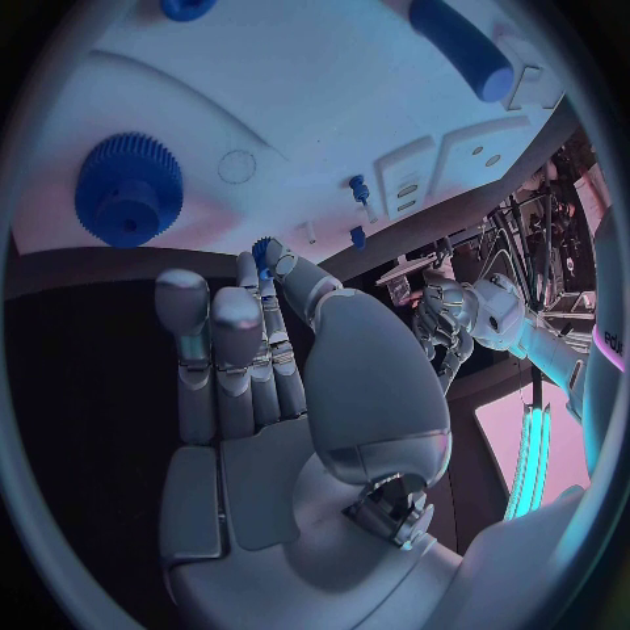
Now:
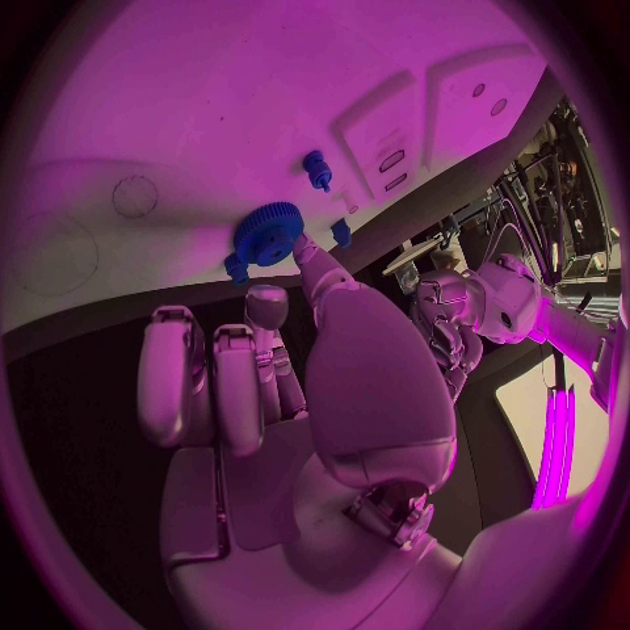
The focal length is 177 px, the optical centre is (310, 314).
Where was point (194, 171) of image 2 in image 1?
[285, 167]
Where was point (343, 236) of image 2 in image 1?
[359, 240]
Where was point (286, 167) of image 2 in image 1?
[338, 183]
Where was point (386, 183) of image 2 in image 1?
[399, 205]
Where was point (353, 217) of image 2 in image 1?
[371, 226]
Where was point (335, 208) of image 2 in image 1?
[358, 217]
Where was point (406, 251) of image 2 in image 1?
[400, 265]
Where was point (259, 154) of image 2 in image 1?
[327, 169]
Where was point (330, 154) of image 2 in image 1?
[369, 180]
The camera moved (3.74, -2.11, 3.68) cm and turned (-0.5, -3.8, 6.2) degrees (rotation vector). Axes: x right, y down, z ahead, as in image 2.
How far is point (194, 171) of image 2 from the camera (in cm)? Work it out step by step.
In image 1: (285, 167)
Lens distortion: too large to triangulate
Depth ≈ 6.3 cm
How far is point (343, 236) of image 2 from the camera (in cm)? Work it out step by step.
In image 1: (359, 240)
Lens distortion: too large to triangulate
Depth ≈ 19.4 cm
